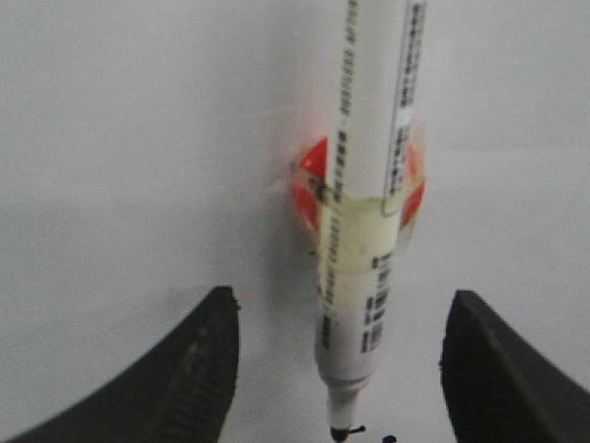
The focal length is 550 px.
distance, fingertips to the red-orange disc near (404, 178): 3.4cm.
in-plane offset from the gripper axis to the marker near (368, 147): Right 0.4cm, up 4.1cm.
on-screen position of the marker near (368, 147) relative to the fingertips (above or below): Above.
